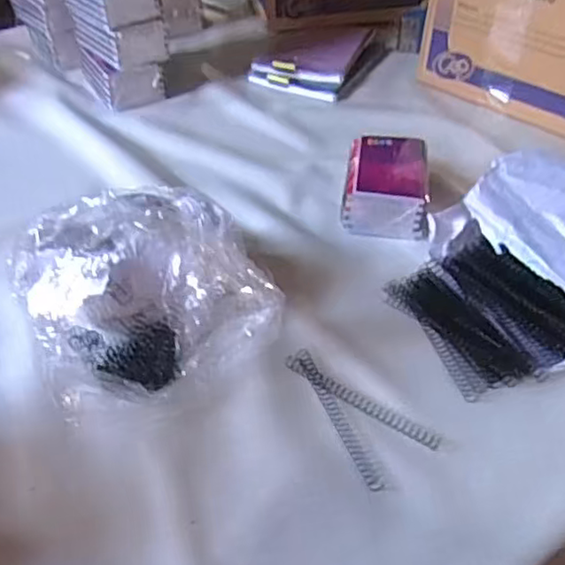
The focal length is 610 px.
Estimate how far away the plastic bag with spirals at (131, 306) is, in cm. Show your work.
Edge pixels: (16, 299), (284, 299)
Real size ~ 25.2 cm
Apparent size = 284 - 16 = 268 px
Depth = focal length * real size / apparent size = 610 * 25.2 / 268 = 57.4 cm
